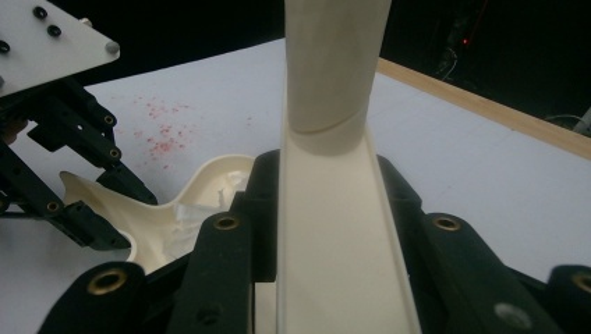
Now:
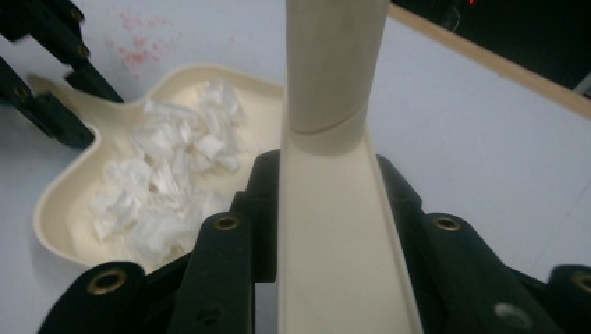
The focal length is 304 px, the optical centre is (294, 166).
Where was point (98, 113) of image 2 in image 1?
[131, 215]
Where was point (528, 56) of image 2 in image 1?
[530, 88]
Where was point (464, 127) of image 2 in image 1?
[489, 192]
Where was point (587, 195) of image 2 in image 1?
out of view
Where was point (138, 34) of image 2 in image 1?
[164, 122]
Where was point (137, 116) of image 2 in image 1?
[170, 218]
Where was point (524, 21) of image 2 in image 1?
[520, 56]
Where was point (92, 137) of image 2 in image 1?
[127, 243]
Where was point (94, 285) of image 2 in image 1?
on the gripper
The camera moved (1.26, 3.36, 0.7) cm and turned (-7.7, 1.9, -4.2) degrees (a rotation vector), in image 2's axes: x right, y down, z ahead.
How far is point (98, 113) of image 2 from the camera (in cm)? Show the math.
In image 1: (131, 215)
Lens distortion: small
Without the rotation = (131, 215) rotated by (7.7, -1.9, 4.2) degrees = (118, 162)
Shift in y = 162 - 113 = 49 px
Pixels from centre = 162 - 166 = -4 px
Depth = (focal length * move down - pixels from centre * move ahead) / shift = (304 * 3.36 - (-4) * 0.7) / 49 = (1021.44 - (-2.8)) / 49 = 1024.24 / 49 = 20.9 cm
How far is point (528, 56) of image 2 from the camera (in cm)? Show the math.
In image 1: (530, 88)
Lens distortion: small
Without the rotation = (530, 88) rotated by (7.7, -1.9, 4.2) degrees = (530, 63)
Shift in y = 63 - 56 = 7 px, too small to triangulate
Estimated depth: about 140.4 cm
